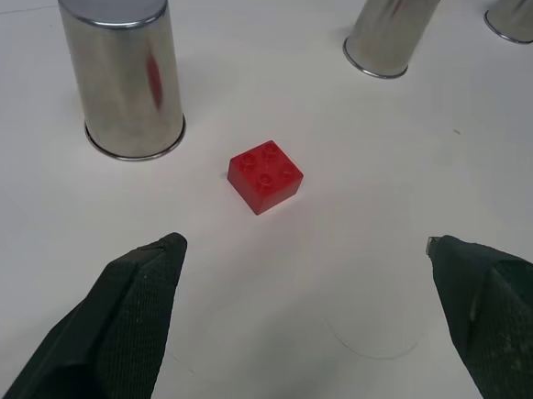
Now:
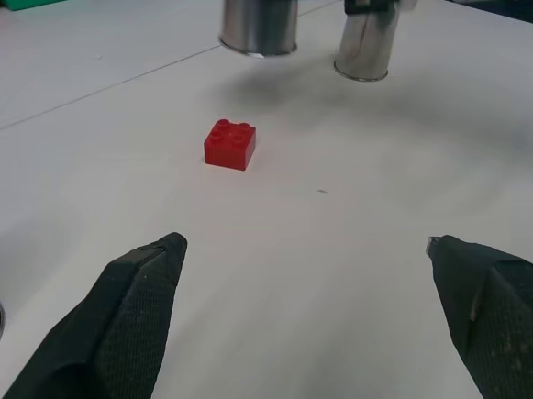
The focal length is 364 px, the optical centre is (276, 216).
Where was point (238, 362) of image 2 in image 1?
[374, 246]
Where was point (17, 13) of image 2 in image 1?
out of view
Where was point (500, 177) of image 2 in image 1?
out of view
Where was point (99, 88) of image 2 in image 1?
out of view
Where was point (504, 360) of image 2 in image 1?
on the gripper
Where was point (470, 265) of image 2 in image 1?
on the gripper
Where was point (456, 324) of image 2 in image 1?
on the gripper
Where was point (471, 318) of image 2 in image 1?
on the gripper
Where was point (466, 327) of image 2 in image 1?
on the gripper
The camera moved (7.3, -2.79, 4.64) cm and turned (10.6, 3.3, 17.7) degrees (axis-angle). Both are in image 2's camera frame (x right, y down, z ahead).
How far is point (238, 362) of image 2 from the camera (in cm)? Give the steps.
In image 1: (374, 246)
Lens distortion: small
Without the rotation = (374, 246) rotated by (-10.6, -3.3, -17.7) degrees = (369, 285)
Disparity in x = 369 - 238 = 131 px
Pixels from centre = 369 - 276 = 93 px
Depth = (focal length * move right - pixels from centre * move ahead) / disparity = (364 * 7.3 - 93 * 4.64) / 131 = (2657.2 - 431.52) / 131 = 2225.68 / 131 = 17.0 cm
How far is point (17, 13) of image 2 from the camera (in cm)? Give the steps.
In image 1: out of view, so can't triangulate
Estimated depth ≈ 44.5 cm
